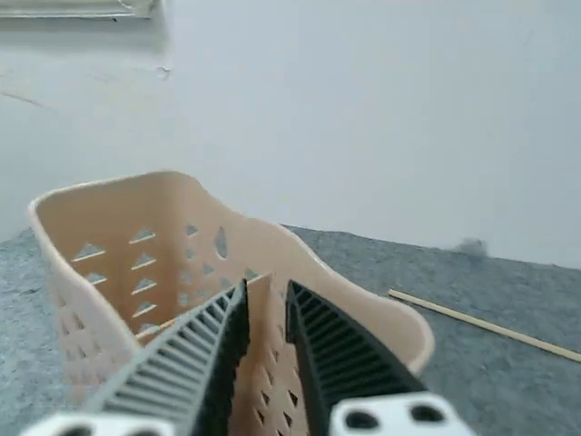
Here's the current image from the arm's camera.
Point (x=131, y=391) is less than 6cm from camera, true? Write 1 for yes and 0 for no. 0
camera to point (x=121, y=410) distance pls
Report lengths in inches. That's 3.0in.
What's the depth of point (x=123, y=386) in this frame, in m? The camera is 0.082m from point (x=123, y=386).
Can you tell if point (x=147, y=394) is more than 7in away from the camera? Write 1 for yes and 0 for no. 0
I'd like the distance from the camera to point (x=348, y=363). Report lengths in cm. It's about 8.9cm away.
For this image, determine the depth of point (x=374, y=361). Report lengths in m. Depth: 0.090m.
